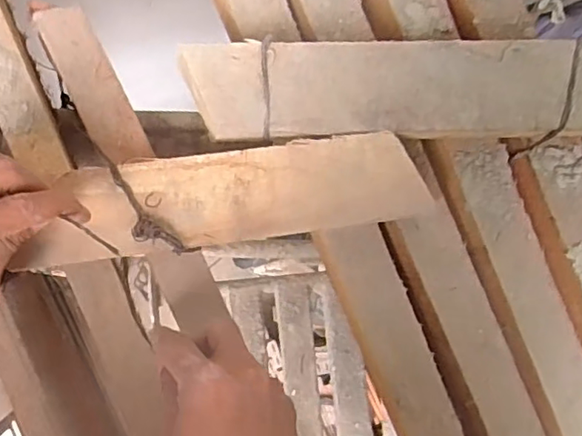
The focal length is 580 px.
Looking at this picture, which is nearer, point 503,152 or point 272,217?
point 272,217

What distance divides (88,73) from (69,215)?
13.9 centimetres

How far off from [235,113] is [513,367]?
0.862 ft

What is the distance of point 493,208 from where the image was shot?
0.430m

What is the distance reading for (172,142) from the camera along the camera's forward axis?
1.484 feet

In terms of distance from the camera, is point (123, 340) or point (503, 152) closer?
point (123, 340)

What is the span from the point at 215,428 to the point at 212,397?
0.015 meters

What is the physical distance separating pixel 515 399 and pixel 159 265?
26.9 centimetres

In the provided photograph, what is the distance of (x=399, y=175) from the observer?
0.382 meters

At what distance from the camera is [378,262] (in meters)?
0.422

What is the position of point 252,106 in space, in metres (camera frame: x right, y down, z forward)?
(-0.026, -0.066, 0.368)

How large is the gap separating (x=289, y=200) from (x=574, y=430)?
262mm

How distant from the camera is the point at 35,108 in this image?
38.4cm

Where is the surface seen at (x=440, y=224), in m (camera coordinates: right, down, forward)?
(0.099, 0.007, 0.423)

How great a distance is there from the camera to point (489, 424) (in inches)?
16.65

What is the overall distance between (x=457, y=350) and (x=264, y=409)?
190 millimetres

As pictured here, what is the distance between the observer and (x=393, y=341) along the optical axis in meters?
0.426

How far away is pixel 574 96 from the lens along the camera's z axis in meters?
0.408

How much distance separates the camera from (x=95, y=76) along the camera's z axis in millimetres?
392

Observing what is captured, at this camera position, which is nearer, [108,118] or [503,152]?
[108,118]

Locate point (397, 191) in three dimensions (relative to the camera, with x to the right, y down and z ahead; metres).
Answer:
(0.063, -0.014, 0.382)
